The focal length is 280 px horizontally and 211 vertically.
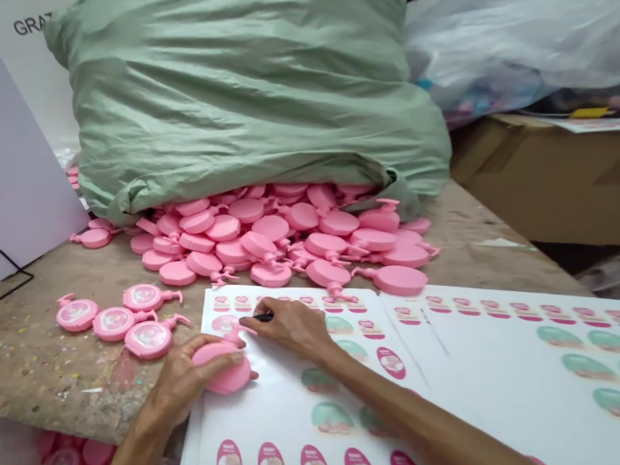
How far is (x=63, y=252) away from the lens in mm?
460

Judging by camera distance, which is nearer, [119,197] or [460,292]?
[119,197]

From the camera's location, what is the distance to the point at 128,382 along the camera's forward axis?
270 millimetres

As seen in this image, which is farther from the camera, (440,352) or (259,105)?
(259,105)

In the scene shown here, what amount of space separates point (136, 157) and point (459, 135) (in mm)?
812

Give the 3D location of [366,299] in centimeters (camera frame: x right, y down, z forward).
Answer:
(8.2, 13.8, 49.0)

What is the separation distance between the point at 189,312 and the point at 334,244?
0.296 meters

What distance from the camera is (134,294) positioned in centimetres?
37.2

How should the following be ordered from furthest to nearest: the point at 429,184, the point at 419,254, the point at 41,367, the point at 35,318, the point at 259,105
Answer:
1. the point at 429,184
2. the point at 419,254
3. the point at 259,105
4. the point at 35,318
5. the point at 41,367

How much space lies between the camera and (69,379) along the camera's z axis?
248 millimetres

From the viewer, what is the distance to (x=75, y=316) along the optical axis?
0.307 meters

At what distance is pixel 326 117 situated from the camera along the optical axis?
0.568 m

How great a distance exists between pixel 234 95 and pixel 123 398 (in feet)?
2.119

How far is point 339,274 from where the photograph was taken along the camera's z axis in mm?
503

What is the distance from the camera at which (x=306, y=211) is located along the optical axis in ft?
1.866

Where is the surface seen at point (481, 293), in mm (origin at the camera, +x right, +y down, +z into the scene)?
(236, 128, 551)

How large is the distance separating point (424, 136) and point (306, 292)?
40.2cm

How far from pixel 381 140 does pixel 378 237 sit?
219mm

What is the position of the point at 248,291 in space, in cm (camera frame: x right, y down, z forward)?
(-8.9, 12.6, 44.6)

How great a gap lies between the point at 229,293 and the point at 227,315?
5.3 cm

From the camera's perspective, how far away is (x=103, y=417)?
0.226 m

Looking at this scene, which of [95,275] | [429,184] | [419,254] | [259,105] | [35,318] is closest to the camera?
[35,318]

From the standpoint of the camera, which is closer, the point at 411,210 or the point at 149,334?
the point at 149,334
